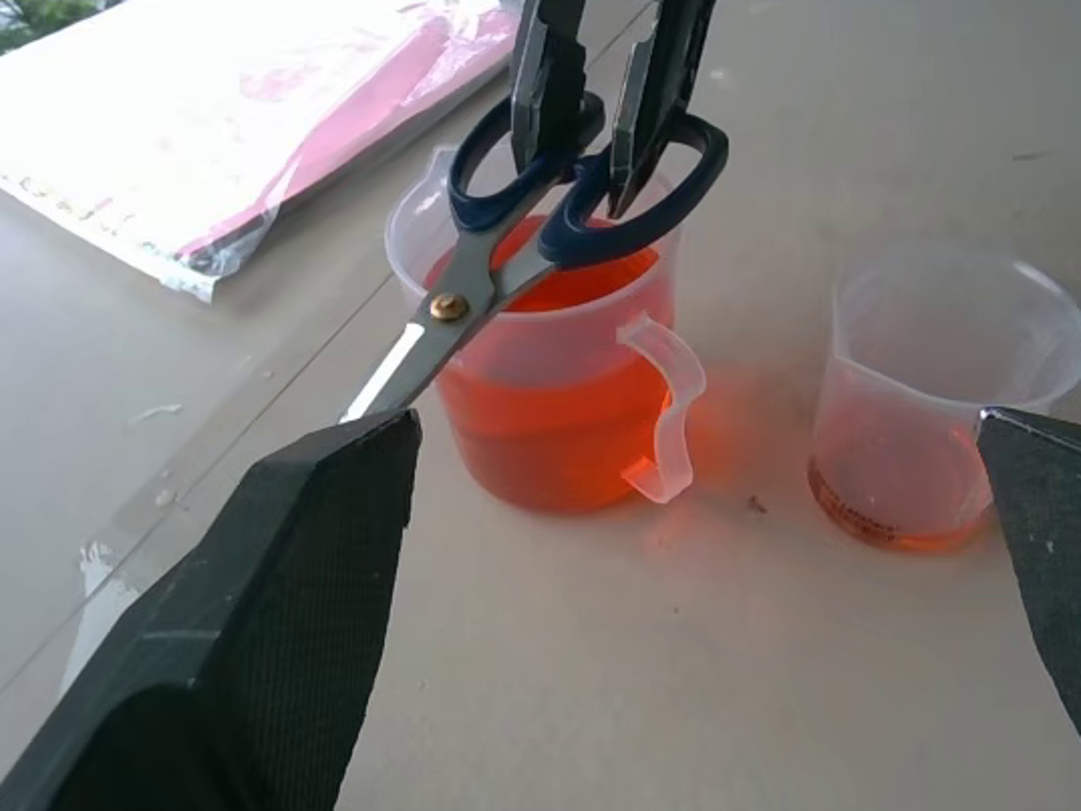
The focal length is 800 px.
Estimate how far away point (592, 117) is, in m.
0.241
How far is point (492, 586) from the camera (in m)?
0.260
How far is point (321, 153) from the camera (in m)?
0.404
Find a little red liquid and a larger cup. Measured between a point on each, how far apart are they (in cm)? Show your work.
Little red liquid: at (548, 449), depth ≈ 25.4 cm
Larger cup: at (888, 437), depth ≈ 23.0 cm
Difference across the image ≈ 10.0 cm
Depth difference = 25.4 − 23.0 = 2.4 cm
Distance = √(difference across the image² + depth difference²) = √(10.0² + 2.4²) = 10.3 cm
